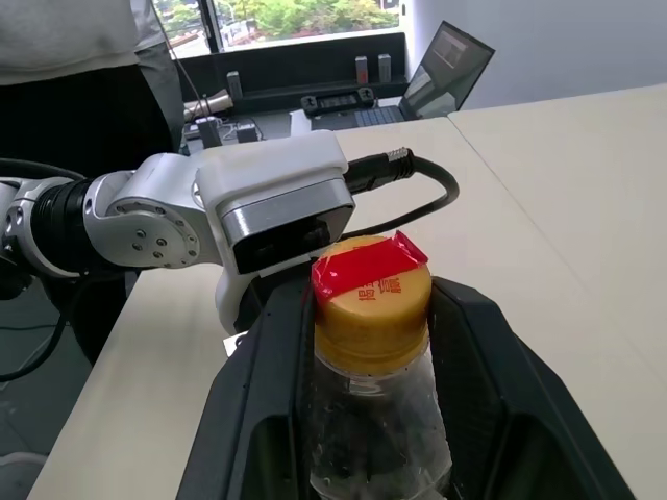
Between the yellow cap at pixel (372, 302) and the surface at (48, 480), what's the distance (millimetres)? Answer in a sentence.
A string stretched from the yellow cap at pixel (372, 302) to the surface at (48, 480) would measure 288 millimetres.
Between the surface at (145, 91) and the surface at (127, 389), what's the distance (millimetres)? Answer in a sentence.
A string stretched from the surface at (145, 91) to the surface at (127, 389) would measure 614 millimetres.
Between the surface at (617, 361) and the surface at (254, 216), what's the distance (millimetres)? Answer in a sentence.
A string stretched from the surface at (617, 361) to the surface at (254, 216) would measure 286 millimetres.
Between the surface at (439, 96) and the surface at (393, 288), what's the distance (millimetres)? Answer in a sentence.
A string stretched from the surface at (439, 96) to the surface at (393, 288) would measure 1000 millimetres.
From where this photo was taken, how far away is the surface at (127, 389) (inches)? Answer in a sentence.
The camera sees the surface at (127, 389) at a depth of 12.1 inches.
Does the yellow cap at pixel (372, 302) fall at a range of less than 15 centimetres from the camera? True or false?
True.
